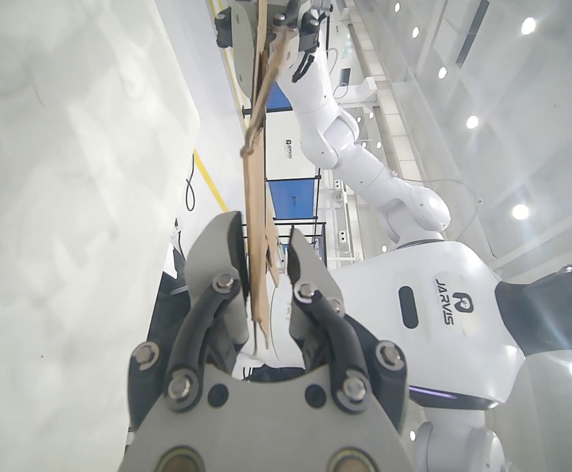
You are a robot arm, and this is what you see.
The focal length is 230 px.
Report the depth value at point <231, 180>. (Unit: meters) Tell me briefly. The estimated depth of point <231, 180> from the camera is 2.732 meters.
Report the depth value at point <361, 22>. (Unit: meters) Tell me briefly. The estimated depth of point <361, 22> from the camera is 5.775 meters.
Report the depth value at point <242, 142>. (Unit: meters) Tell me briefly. The estimated depth of point <242, 142> from the camera is 3.290 meters.
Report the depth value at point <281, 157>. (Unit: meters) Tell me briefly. The estimated depth of point <281, 157> from the camera is 3.931 meters.
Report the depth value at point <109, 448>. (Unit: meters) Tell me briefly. The estimated depth of point <109, 448> from the camera is 0.268 meters.
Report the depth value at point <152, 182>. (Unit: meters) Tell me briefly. The estimated depth of point <152, 182> from the camera is 0.393 meters.
